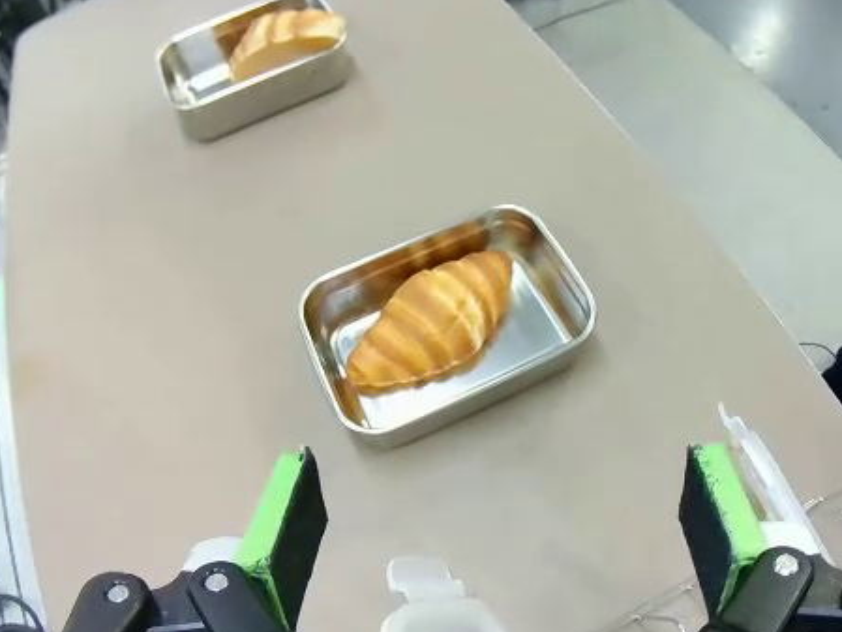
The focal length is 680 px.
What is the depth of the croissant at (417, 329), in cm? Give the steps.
Physical size ~ 13.2 cm
Opposite edges: (347, 365), (511, 283)
Size in pixels = sqrt((511 - 347)**2 + (365 - 283)**2) = 183 px
Distance from the camera = focal length * physical size / size in pixels = 680 * 13.2 / 183 = 49.0 cm
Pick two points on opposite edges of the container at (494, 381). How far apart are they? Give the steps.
Physical size ~ 12.6 cm
Opposite edges: (416, 241), (484, 406)
Size in pixels = sqrt((484 - 416)**2 + (406 - 241)**2) = 178 px
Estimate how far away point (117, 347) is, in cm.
51.1
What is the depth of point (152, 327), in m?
0.52
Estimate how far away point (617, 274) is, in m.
0.52
